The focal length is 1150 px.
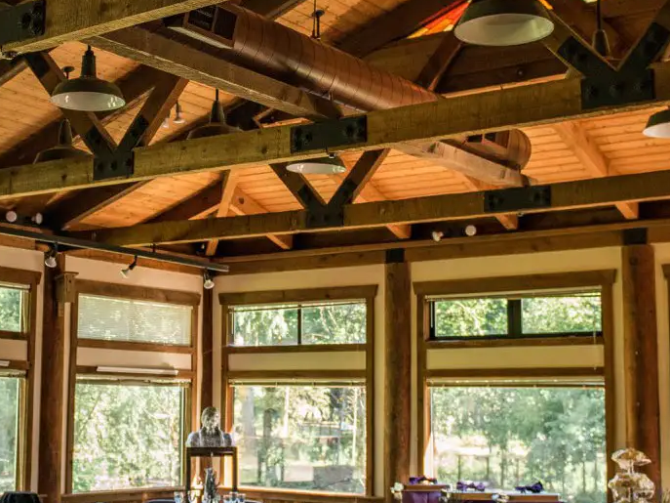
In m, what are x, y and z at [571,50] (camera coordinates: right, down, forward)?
(1.34, -1.16, 6.87)

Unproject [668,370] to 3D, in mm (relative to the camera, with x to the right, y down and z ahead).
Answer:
(3311, 1194, 12179)

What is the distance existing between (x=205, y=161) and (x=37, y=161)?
208 centimetres

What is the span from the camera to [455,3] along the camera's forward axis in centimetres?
1021

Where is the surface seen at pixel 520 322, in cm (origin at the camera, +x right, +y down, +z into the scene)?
(202, 79, 1318)

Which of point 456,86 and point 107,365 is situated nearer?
point 456,86

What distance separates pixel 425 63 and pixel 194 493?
5586mm

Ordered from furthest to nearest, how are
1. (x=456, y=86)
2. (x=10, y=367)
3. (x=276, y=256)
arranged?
(x=276, y=256) > (x=10, y=367) > (x=456, y=86)

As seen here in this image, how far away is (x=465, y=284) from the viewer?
1344cm

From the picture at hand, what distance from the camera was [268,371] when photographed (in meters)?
14.7

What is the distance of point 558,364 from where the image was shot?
1278 cm

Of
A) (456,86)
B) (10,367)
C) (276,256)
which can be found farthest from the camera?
(276,256)

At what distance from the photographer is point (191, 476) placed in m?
14.6

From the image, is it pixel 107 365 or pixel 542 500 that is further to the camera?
pixel 107 365

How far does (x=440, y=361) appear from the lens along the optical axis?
1355 cm

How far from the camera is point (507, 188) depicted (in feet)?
35.5

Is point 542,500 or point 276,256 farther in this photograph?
point 276,256

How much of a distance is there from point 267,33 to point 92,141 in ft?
6.81

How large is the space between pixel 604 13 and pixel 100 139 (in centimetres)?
409

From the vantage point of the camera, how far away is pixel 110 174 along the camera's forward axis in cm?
873

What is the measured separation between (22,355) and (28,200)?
5.60ft

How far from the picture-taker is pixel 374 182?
45.3ft

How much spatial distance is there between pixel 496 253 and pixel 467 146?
3627mm
